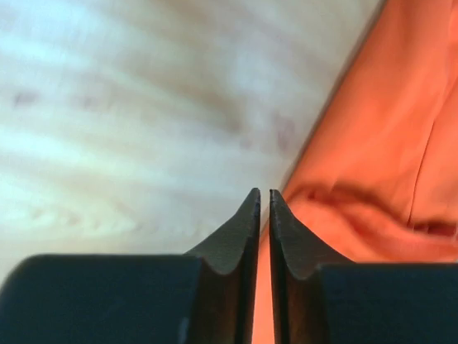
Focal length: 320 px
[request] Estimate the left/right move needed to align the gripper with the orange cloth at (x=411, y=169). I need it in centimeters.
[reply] 9.7 cm to the right
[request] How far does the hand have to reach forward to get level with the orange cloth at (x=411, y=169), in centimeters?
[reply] Approx. 4.9 cm
